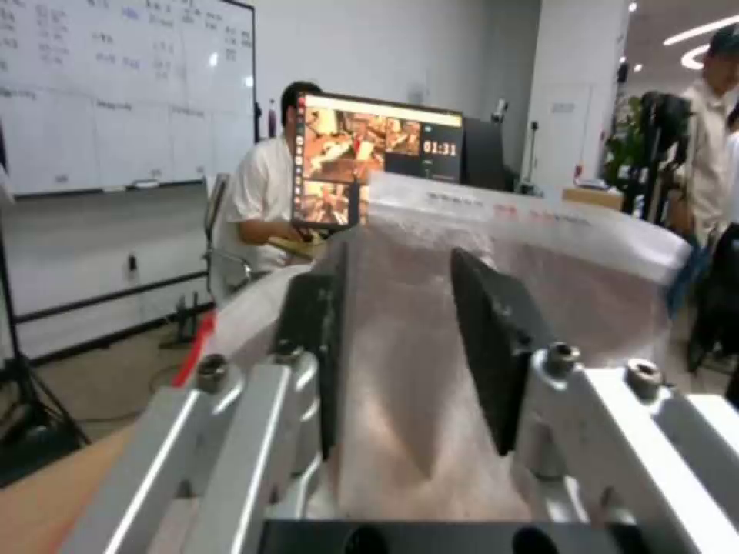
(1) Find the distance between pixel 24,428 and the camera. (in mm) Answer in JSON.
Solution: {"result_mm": 1757}
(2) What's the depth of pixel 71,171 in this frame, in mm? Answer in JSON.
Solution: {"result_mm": 2144}
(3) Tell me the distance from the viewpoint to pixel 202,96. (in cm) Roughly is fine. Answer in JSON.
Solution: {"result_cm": 270}
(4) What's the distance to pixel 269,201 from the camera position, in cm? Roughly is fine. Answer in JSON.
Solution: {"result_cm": 192}
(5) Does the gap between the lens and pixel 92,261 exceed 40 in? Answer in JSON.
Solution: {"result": true}
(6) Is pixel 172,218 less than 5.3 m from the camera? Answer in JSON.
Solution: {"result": true}
